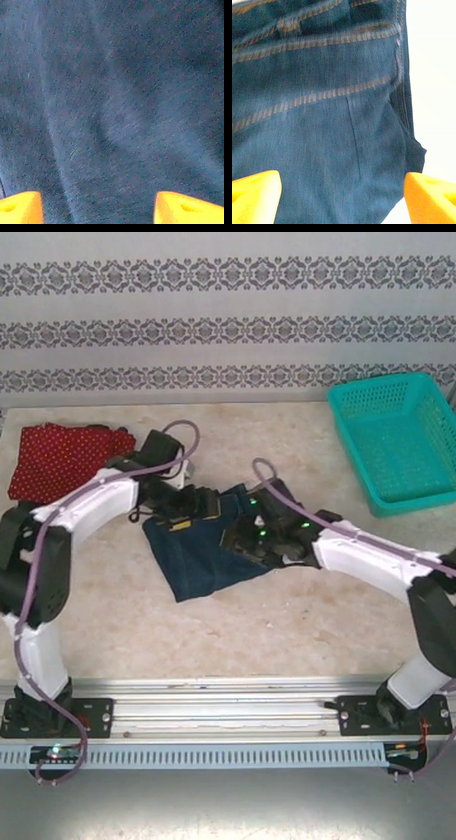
Q1. depth from camera for the denim located at [143, 111]
A1. The denim located at [143, 111] sits about 151 mm away.

Q2. Depth estimate for point [61, 43], please.
A2. It's about 164 mm away.

Q3. Give an estimate of the distance between point [102, 140] and the denim located at [143, 111].
A3. Approximately 29 mm.

Q4. How far away from the viewer does point [197, 191] sit?
A4. Somewhere near 150 mm.

Q5. Is point [82, 87] or point [222, 158] the nearer one?
A5. Point [222, 158] sits closer.

Q6. What's the z-distance of point [162, 5] from the camera?
A6. 136 mm or so.

Q7. Would you say point [102, 140] lies more than 300 mm from where the camera is? (Y/N)
A7. N

